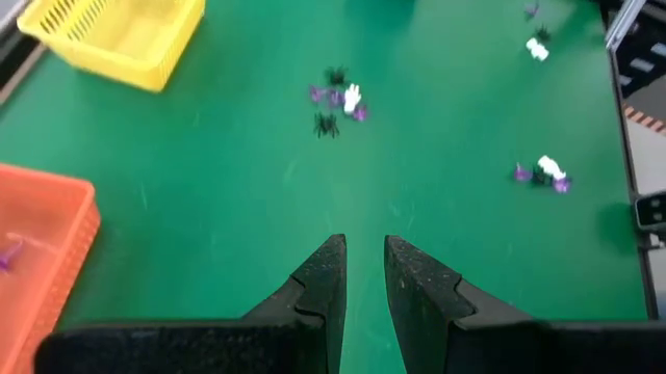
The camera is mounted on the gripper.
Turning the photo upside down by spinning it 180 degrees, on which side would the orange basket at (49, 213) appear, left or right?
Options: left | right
right
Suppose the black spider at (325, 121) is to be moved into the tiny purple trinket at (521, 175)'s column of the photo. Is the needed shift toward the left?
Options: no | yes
no
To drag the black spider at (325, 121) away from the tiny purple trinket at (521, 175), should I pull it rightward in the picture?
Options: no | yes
no
